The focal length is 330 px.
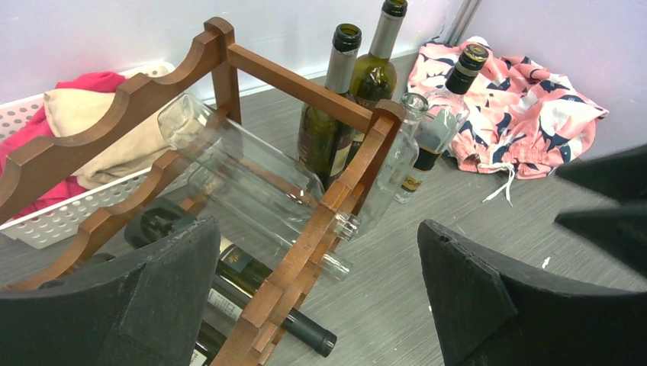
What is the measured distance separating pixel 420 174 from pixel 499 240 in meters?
0.201

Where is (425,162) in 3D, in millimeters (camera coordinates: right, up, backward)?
(149, 34, -480)

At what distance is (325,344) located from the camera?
39.8 centimetres

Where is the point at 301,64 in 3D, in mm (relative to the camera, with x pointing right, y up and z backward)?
(-48, 268, -729)

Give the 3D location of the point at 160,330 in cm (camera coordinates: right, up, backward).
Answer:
(-4.7, -4.2, -9.5)

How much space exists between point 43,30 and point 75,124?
14.5 centimetres

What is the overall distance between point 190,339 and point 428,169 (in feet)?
1.424

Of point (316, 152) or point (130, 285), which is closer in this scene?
point (130, 285)

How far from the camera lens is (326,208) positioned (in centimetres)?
25.0

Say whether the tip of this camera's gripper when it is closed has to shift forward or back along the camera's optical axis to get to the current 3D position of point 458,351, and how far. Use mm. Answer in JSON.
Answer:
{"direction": "back", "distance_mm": 46}

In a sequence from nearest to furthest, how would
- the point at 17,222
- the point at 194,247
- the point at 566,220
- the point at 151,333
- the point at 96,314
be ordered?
1. the point at 96,314
2. the point at 151,333
3. the point at 194,247
4. the point at 566,220
5. the point at 17,222

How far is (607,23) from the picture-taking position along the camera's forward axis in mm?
625

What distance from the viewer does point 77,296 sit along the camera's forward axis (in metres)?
0.063

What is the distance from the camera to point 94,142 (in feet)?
0.918

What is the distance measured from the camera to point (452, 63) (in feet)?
2.586

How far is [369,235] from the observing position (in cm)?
53.5

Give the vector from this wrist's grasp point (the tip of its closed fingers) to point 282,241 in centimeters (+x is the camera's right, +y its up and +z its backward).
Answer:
(-5.1, -5.6, -28.7)

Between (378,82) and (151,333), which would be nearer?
(151,333)

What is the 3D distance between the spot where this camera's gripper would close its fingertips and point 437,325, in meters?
0.063

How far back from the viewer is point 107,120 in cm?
29.1

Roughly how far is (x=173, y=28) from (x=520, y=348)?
2.039 ft

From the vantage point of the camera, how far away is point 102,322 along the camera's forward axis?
7.0 cm

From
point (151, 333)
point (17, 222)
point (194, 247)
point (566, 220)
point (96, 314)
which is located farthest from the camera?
point (17, 222)

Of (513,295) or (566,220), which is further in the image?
(566,220)

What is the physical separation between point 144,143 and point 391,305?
0.419 metres

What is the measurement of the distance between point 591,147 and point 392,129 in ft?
2.146

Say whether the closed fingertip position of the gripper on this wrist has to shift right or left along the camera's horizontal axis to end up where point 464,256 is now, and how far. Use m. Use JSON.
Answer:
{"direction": "right", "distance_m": 0.045}
